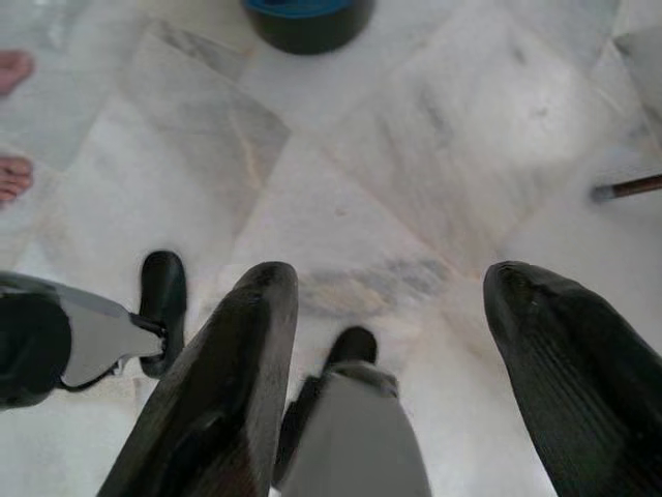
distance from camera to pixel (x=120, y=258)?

~68.8 centimeters.

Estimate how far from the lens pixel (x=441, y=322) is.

~64.3 centimeters.

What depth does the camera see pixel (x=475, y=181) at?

~64.5 centimeters.

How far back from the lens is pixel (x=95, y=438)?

~67.2 centimeters.

